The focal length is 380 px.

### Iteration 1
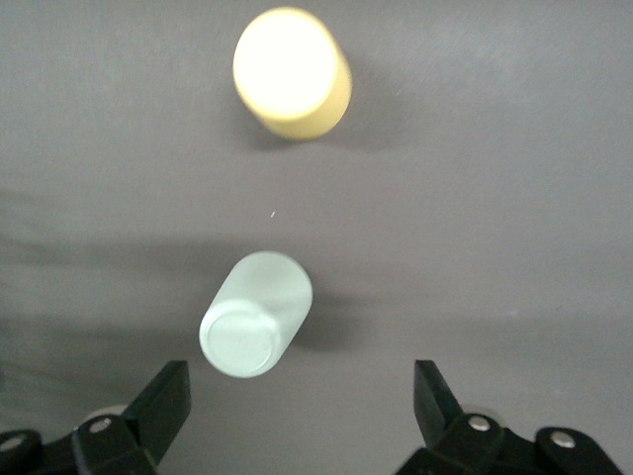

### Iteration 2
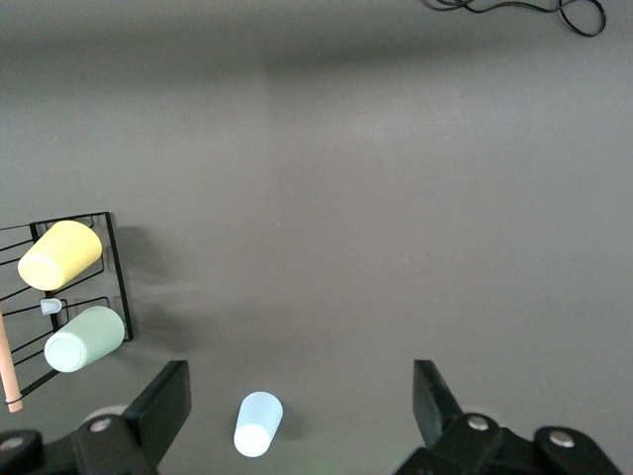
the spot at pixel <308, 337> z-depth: 660 mm.
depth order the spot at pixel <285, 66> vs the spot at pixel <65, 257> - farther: The spot at pixel <285, 66>.
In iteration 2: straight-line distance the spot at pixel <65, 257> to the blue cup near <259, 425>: 376 mm.
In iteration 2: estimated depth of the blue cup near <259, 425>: 600 mm.
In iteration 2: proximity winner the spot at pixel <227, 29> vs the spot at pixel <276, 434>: The spot at pixel <227, 29>.
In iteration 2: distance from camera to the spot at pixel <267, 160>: 615 mm.
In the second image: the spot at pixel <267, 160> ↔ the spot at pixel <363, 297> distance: 275 mm.
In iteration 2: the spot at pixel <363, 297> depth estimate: 646 mm.
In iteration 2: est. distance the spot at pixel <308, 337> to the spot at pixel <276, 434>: 194 mm.
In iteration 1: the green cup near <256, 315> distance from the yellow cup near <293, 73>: 142 mm.
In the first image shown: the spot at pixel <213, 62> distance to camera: 293 mm.
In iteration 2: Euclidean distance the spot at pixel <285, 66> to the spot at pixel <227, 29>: 105 mm.
